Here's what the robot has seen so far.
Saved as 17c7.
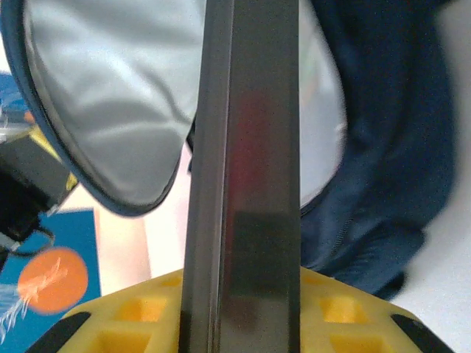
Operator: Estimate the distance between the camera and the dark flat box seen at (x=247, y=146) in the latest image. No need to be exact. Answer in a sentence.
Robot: The dark flat box seen at (x=247, y=146) in the latest image is at a depth of 72 mm.
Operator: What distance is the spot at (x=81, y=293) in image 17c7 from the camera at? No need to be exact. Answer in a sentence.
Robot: Measured from the camera, the spot at (x=81, y=293) in image 17c7 is 790 mm away.
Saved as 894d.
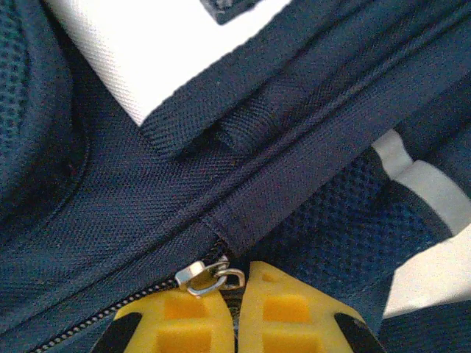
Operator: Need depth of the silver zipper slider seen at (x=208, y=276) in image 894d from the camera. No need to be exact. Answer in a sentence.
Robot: The distance from the camera to the silver zipper slider seen at (x=208, y=276) in image 894d comes out to 79 mm.
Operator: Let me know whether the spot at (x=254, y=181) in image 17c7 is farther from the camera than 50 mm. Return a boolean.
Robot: True
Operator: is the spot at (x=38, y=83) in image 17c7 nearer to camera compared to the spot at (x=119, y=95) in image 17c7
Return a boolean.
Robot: True
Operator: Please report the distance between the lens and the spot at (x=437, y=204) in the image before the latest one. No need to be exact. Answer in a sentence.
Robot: The camera is separated from the spot at (x=437, y=204) in the image before the latest one by 194 mm.
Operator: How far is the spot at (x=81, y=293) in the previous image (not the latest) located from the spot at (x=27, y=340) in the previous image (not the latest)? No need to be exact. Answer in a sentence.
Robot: The direct distance between the spot at (x=81, y=293) in the previous image (not the latest) and the spot at (x=27, y=340) in the previous image (not the latest) works out to 144 mm.
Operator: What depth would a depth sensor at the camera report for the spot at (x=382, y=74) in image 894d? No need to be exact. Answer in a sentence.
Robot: The camera sees the spot at (x=382, y=74) in image 894d at a depth of 83 mm.
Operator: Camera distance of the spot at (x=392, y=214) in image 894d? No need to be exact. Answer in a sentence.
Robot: The estimated depth of the spot at (x=392, y=214) in image 894d from the camera is 93 mm.
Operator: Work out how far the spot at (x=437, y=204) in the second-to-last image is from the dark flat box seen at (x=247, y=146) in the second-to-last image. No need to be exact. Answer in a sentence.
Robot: distance from the spot at (x=437, y=204) in the second-to-last image to the dark flat box seen at (x=247, y=146) in the second-to-last image is roughly 182 mm
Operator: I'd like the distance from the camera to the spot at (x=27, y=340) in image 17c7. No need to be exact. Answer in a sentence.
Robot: Relative to the camera, the spot at (x=27, y=340) in image 17c7 sits at a depth of 705 mm.
